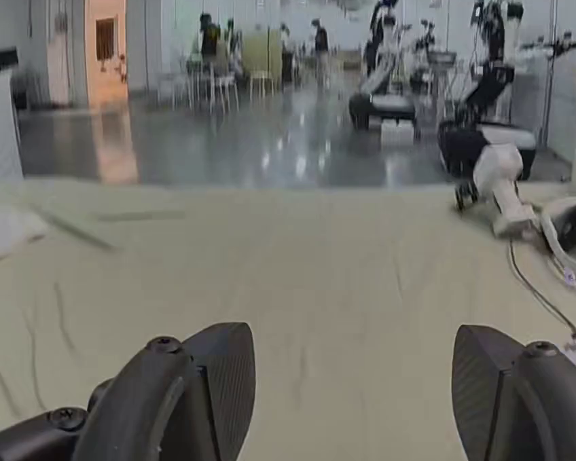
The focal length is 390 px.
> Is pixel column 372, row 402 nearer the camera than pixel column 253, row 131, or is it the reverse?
Pixel column 372, row 402.
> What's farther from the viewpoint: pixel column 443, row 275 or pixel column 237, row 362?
Pixel column 443, row 275.
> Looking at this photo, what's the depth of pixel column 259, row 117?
4699 millimeters.
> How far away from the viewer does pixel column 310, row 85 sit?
6234 millimeters.
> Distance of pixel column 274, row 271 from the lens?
671 millimeters.
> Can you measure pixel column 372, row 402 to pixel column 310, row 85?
6404 millimeters.
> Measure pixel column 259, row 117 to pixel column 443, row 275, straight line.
4390 millimeters.
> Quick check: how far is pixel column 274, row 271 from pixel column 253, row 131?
3576 millimeters.
